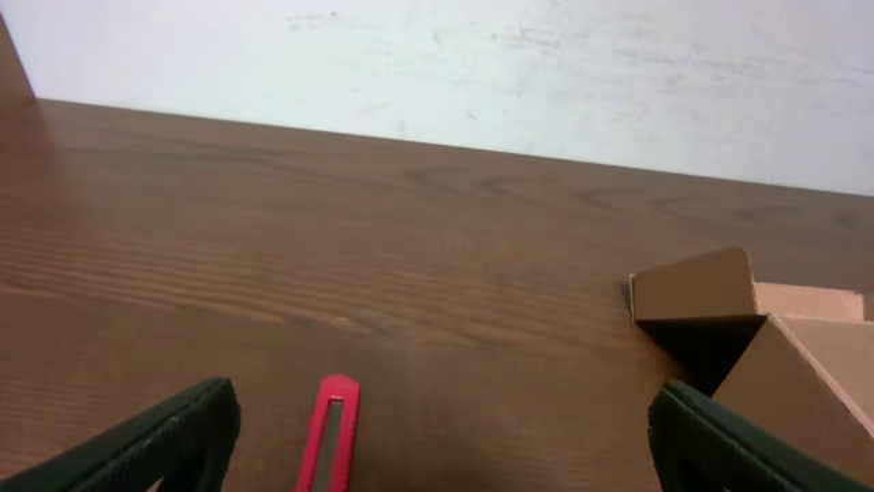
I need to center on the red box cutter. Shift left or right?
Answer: From what I can see, left.
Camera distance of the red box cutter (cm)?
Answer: About 23.1 centimetres from the camera.
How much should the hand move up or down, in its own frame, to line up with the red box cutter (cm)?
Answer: Around 13.2 centimetres down, I think.
